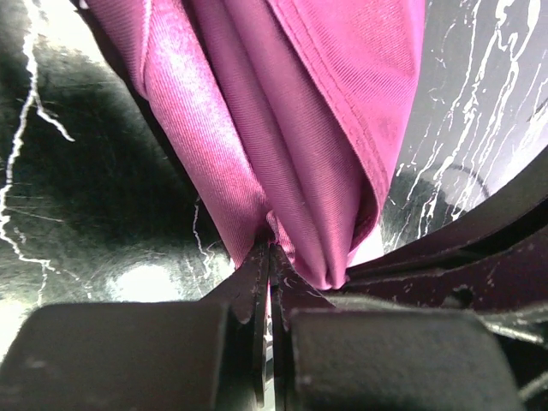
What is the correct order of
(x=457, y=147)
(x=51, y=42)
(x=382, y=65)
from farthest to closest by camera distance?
1. (x=457, y=147)
2. (x=382, y=65)
3. (x=51, y=42)

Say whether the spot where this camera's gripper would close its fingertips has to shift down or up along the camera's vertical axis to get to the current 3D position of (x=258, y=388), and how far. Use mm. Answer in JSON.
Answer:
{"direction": "down", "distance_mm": 17}

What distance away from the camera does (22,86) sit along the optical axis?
0.246 ft

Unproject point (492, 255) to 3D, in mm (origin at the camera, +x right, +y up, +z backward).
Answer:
(59, -13, -90)

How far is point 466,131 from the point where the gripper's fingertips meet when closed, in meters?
0.178

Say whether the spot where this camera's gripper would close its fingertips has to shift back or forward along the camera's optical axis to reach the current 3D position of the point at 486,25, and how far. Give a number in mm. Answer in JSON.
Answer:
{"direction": "forward", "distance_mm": 36}

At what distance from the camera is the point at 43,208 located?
0.294 ft

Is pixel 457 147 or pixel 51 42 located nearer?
pixel 51 42

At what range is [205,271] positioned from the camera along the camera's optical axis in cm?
13.9

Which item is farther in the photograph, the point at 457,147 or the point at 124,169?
the point at 457,147

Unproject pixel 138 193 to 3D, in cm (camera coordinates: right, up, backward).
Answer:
(-4.3, 0.5, -10.5)

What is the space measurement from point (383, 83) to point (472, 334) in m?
0.084

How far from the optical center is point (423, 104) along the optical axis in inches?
7.20

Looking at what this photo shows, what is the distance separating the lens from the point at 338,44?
0.087 metres

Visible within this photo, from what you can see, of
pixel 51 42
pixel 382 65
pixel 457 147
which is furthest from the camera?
pixel 457 147

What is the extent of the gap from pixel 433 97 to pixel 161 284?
6.75 inches

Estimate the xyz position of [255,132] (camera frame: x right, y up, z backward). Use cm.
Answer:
(-0.6, 2.4, -10.4)

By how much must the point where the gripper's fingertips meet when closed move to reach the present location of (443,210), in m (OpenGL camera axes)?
(0.145, 0.018, -0.133)

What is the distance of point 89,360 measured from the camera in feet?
0.099

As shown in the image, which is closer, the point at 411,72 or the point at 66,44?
the point at 66,44

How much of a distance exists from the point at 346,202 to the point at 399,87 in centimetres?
3.9

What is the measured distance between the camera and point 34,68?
0.245ft

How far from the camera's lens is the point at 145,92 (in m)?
0.088

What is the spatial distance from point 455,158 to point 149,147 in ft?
0.741

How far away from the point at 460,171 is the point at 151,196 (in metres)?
0.245

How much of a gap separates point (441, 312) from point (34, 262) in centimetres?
10.6

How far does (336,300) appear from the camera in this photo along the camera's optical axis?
138 mm
